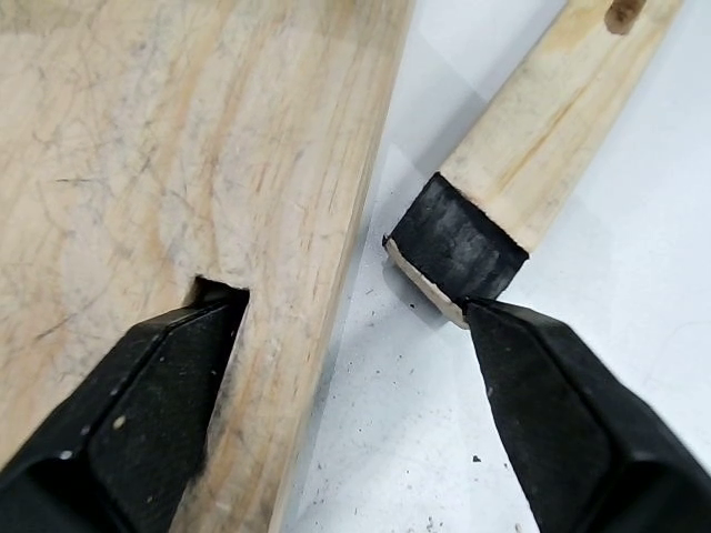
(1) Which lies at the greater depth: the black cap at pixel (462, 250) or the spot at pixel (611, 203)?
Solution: The spot at pixel (611, 203).
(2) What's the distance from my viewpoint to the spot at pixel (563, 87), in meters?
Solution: 0.101 meters.
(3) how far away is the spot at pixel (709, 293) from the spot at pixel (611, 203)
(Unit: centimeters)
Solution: 4.5 centimeters.
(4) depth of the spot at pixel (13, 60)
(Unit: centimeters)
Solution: 10.6 centimeters.
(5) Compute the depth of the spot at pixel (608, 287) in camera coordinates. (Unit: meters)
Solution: 0.113 meters.
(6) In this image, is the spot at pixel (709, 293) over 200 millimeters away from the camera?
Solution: No.
